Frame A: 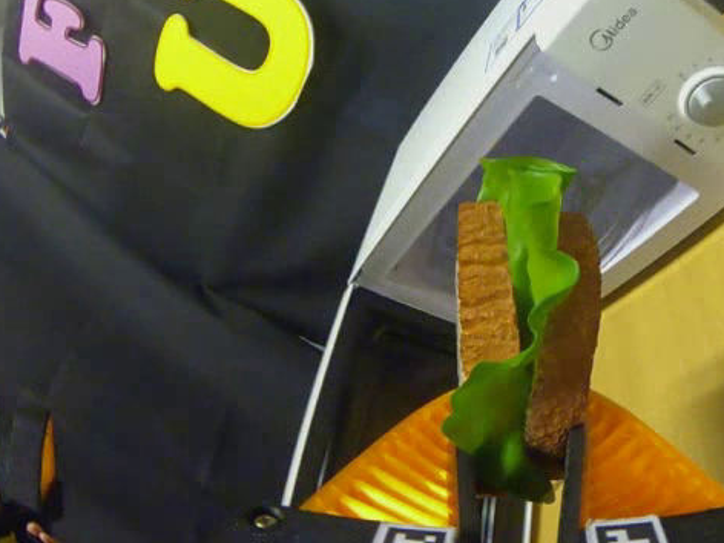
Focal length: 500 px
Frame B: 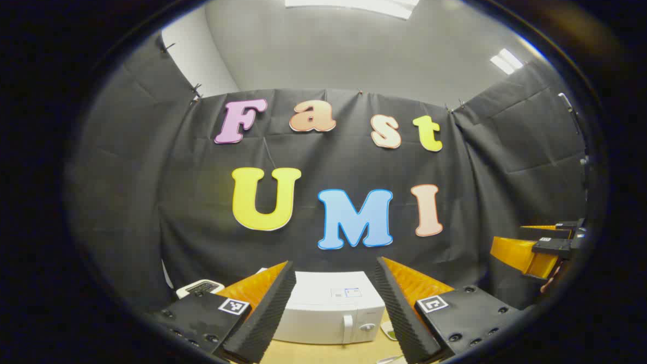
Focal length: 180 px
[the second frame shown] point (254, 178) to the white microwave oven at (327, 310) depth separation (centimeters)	45.2
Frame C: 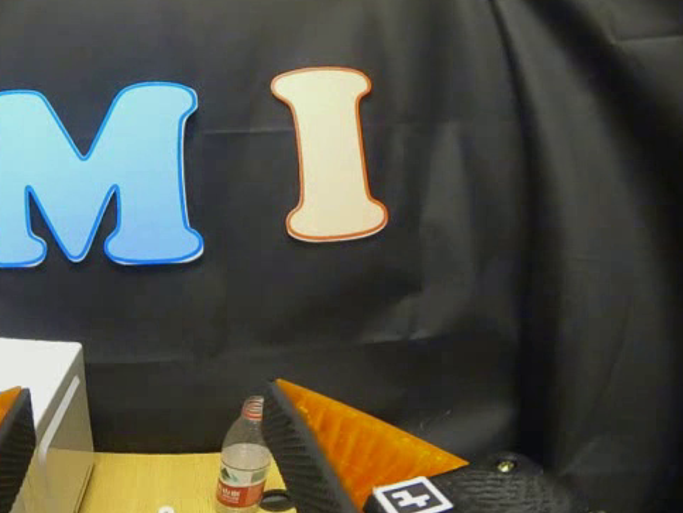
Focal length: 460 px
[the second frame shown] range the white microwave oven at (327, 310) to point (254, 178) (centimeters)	70.2
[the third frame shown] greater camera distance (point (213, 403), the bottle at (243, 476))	point (213, 403)
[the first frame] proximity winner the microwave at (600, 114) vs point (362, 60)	microwave at (600, 114)
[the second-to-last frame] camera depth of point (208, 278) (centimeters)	61.7
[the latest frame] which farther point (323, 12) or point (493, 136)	point (493, 136)
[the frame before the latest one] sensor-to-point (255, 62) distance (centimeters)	156.4
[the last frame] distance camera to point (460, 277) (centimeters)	76.2
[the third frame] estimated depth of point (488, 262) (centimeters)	76.5
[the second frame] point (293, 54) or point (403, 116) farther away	point (293, 54)
